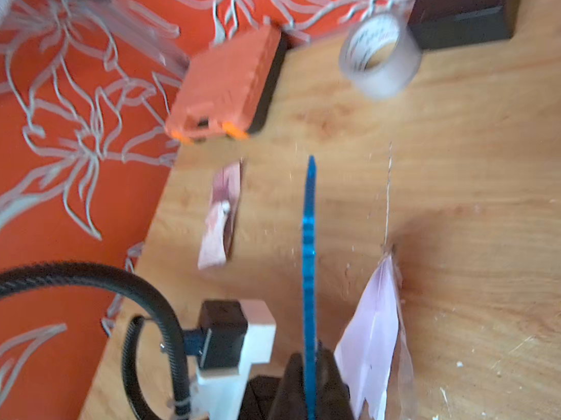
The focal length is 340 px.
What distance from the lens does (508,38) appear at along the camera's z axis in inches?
12.86

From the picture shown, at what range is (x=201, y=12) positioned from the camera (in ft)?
2.10

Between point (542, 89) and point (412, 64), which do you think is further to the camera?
point (412, 64)

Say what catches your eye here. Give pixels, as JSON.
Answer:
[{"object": "blue ruler", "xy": [311, 273]}]

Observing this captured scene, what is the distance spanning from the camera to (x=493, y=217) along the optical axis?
29.5cm

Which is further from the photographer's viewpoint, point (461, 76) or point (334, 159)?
point (334, 159)

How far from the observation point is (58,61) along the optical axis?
0.68 m

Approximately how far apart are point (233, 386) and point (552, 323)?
9.26 inches

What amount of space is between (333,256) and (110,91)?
60.3 centimetres

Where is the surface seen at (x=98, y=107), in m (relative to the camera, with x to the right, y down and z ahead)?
(-0.369, -0.199, 0.727)

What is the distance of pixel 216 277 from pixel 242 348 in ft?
1.05

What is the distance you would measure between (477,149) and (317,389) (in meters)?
0.32

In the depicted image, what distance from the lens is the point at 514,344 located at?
0.858ft

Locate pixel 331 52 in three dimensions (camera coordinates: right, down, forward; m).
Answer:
(0.083, -0.236, 0.527)

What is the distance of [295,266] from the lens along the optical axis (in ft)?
1.46

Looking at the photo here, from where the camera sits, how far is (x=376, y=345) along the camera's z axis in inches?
11.24

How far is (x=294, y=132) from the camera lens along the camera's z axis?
20.79 inches

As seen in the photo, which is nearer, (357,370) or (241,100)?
(357,370)
